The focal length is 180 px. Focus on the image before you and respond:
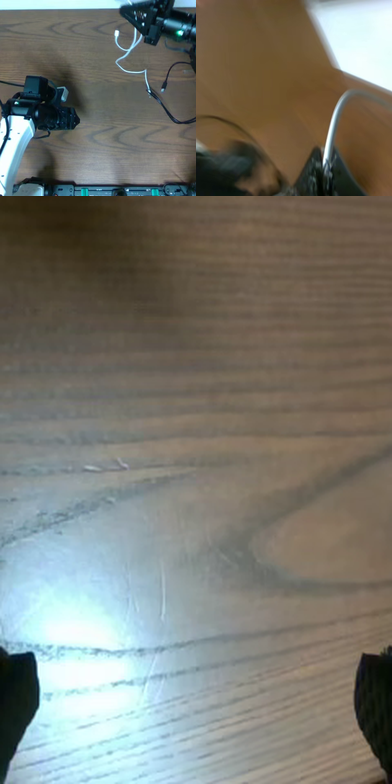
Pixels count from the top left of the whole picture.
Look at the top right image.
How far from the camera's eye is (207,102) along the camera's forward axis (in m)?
0.87

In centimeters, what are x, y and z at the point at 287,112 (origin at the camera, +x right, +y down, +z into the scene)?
(-3.1, 8.0, 100.2)

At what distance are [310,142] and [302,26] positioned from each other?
1.794ft

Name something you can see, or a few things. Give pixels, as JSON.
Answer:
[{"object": "white cable", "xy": [335, 122]}]

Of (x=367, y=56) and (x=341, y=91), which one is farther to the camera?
(x=341, y=91)

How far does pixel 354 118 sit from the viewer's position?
0.69 metres

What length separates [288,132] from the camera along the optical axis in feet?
2.78

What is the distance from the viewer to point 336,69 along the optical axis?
39.67 inches

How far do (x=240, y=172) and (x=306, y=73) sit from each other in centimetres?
70.8

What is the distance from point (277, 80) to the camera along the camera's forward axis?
92.8cm

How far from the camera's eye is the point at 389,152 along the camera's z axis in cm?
50.2

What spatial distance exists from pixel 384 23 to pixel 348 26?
195mm

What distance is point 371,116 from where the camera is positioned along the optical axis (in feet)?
2.13

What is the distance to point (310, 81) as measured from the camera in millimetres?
986

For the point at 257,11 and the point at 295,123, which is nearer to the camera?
the point at 257,11

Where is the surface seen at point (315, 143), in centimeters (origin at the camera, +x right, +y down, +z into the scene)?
(8.7, 18.1, 70.0)

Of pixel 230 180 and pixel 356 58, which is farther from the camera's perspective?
pixel 356 58

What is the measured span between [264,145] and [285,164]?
0.671ft
